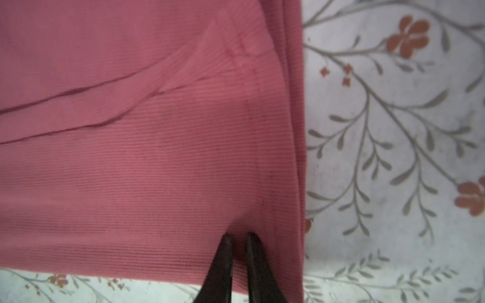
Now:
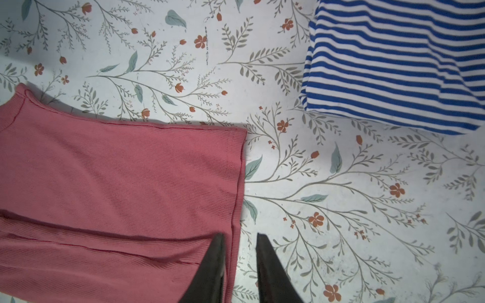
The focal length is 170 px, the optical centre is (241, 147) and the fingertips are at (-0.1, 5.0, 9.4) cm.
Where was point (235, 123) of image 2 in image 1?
out of view
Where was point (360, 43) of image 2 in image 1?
out of view
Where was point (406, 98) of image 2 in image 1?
out of view
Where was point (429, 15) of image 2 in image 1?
out of view
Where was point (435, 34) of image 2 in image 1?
out of view
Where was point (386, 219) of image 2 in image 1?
out of view
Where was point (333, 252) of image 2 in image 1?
[470, 102]
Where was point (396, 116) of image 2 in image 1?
out of view
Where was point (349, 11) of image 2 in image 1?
out of view
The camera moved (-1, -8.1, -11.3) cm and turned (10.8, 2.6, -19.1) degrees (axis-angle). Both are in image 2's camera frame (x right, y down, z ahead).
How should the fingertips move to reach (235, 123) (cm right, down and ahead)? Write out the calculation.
Match in image 1: out of view, so can't triangulate
Depth ≈ 20.6 cm
Right of the camera ≈ -0.7 cm
Down from the camera ≈ -2.7 cm
From the fingertips = (right, down, depth) - fingertips = (-0.7, -2.7, 20.6) - (-0.1, 5.0, 9.4) = (-0.6, -7.7, 11.2) cm
Is that point where the fingertips would close? no
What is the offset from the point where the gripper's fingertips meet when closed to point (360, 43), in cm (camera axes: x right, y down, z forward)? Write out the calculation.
Match in image 1: out of view, so can't triangulate
Depth ≈ 16.9 cm
Right of the camera ≈ 11.9 cm
Down from the camera ≈ -9.7 cm
From the fingertips = (right, down, depth) - fingertips = (11.9, -9.7, 16.9) - (-0.1, 5.0, 9.4) = (12.0, -14.7, 7.5) cm
Is that point where the fingertips would close? no
